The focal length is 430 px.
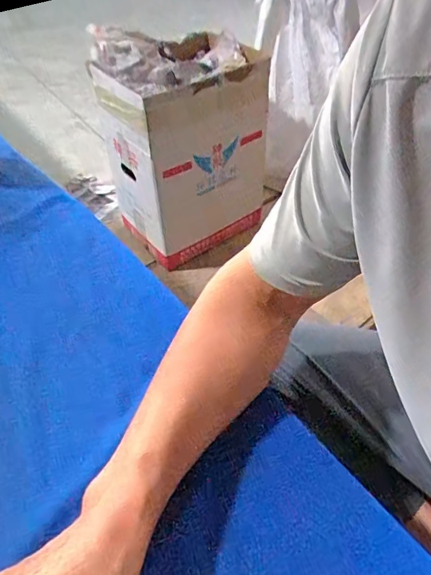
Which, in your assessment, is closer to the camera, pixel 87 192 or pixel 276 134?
pixel 276 134

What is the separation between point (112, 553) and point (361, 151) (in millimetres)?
282

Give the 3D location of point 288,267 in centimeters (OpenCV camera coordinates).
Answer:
(5.8, -1.6, 34.4)

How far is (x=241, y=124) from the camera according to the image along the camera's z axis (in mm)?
1124

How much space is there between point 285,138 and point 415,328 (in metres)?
1.239

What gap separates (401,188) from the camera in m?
0.260

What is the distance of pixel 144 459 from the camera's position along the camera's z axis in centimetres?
29.5

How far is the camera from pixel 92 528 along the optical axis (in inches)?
10.55

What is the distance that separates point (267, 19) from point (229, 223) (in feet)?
2.006

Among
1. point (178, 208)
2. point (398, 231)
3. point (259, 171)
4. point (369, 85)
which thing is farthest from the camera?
point (259, 171)

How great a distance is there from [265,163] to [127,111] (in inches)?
18.34

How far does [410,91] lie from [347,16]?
126.6 cm

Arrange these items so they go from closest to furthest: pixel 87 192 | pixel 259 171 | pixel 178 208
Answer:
1. pixel 178 208
2. pixel 259 171
3. pixel 87 192

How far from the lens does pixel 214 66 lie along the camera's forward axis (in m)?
1.183

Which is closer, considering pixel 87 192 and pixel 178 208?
pixel 178 208

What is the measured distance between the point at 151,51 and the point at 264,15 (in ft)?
1.465

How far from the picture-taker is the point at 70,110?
7.491 feet

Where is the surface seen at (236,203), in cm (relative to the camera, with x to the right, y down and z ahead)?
(6.5, -26.1, 134.7)

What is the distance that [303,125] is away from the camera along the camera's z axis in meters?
1.446

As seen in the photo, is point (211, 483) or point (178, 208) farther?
point (178, 208)

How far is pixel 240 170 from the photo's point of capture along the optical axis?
1268 millimetres

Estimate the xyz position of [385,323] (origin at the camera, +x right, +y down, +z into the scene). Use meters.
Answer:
(0.128, 0.027, 0.325)

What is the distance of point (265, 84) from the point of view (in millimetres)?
1125
